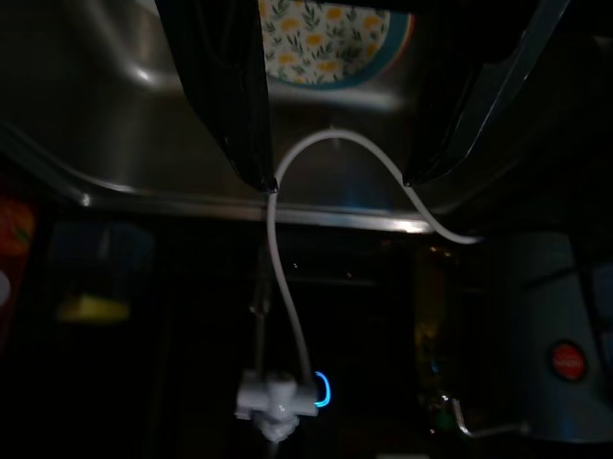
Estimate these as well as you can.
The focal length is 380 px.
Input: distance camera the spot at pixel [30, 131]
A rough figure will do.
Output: 15 inches
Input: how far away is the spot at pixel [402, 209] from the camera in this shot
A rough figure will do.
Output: 22 inches
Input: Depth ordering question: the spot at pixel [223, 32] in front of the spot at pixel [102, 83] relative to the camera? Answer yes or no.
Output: yes
